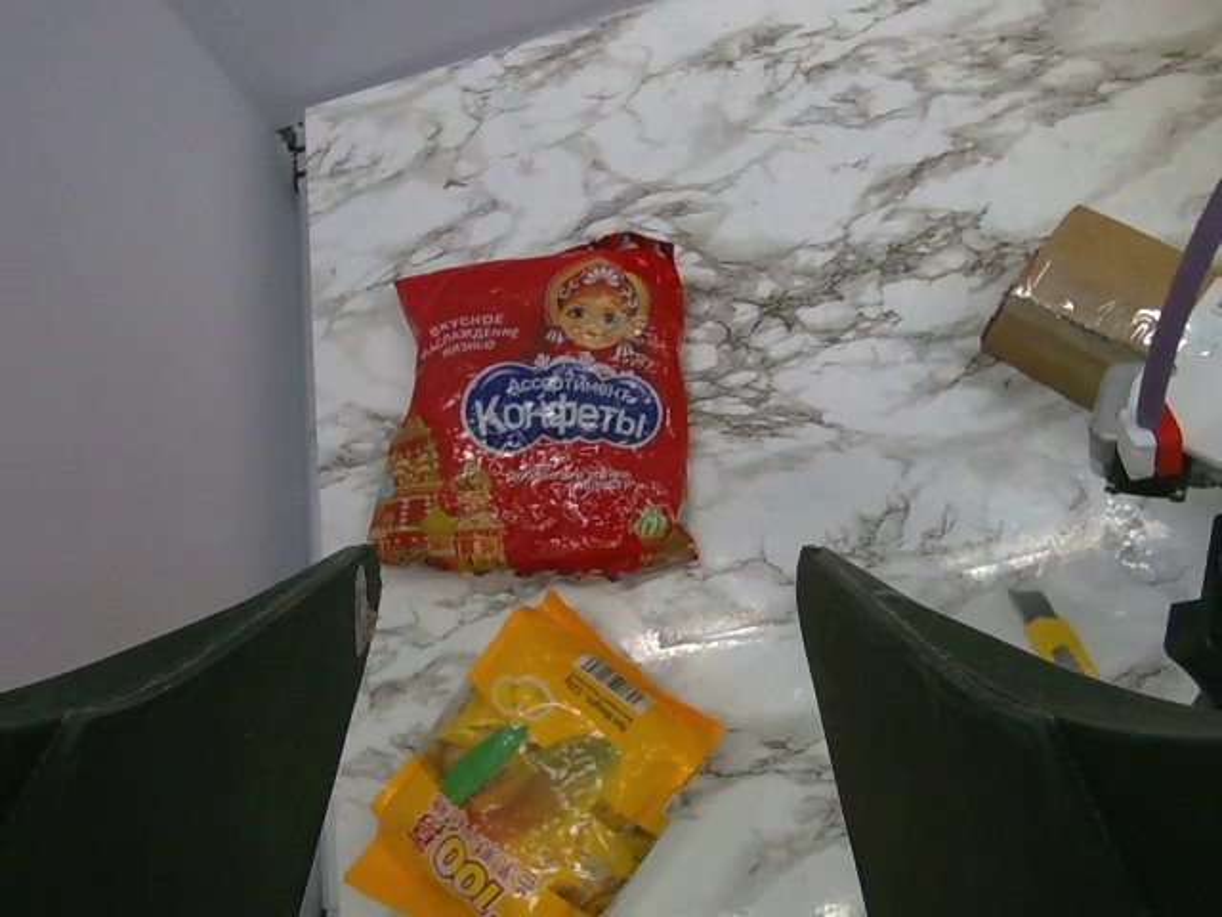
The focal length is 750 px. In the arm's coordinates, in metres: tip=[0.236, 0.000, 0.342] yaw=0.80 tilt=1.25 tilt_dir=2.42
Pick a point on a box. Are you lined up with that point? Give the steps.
Box: at (1079, 310)
Spot straight below the gripper: (700, 691)
Error right in the image: about 0.225 m
Error up in the image: about 0.192 m
Image right, in the arm's axes = (cos(yaw), sin(yaw)) = (cos(0.80), sin(0.80)) = (0.697, 0.717)
Image up, in the arm's axes = (-sin(yaw), cos(yaw)) = (-0.717, 0.697)
Move = error right * image right + error up * image up = 0.225 * (0.697, 0.717) + 0.192 * (-0.717, 0.697) = (0.019, 0.295) m
New position = tip + move = (0.236, 0.000) + (0.019, 0.295) = (0.255, 0.295) m
Distance to move = sqrt(0.019^2 + 0.295^2) = 0.296 m
Lined up (within 0.02 m)? 0.296 >= 0.02, so no
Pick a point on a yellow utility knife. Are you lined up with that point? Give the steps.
Yellow utility knife: at (1051, 631)
Spot straight below the gripper: (700, 691)
Error right in the image: about 0.202 m
Error up in the image: about 0.027 m
Image right, in the arm's axes = (cos(yaw), sin(yaw)) = (cos(0.80), sin(0.80)) = (0.697, 0.717)
Image up, in the arm's axes = (-sin(yaw), cos(yaw)) = (-0.717, 0.697)
Move = error right * image right + error up * image up = 0.202 * (0.697, 0.717) + 0.027 * (-0.717, 0.697) = (0.121, 0.164) m
New position = tip + move = (0.236, 0.000) + (0.121, 0.164) = (0.357, 0.164) m
Distance to move = sqrt(0.121^2 + 0.164^2) = 0.204 m
Lined up (within 0.02 m)? 0.204 >= 0.02, so no
